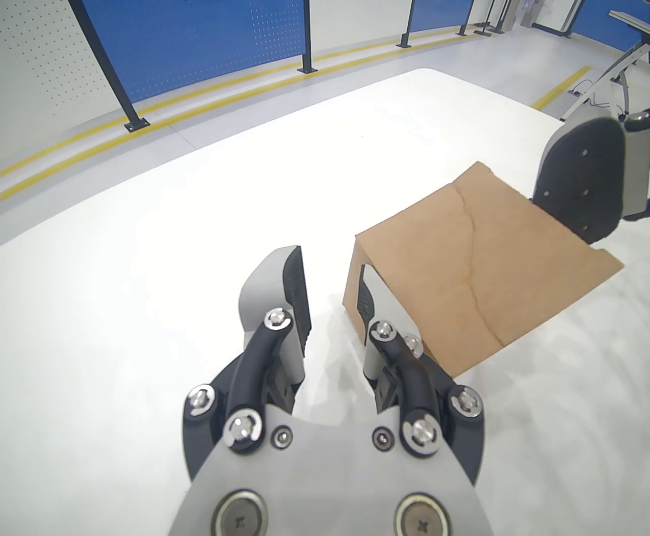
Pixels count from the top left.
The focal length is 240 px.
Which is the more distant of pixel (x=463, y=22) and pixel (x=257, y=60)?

Pixel (x=463, y=22).

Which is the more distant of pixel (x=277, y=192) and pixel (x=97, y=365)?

Pixel (x=277, y=192).

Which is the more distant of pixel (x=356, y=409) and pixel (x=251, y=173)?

Pixel (x=251, y=173).

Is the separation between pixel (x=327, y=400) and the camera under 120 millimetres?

No.

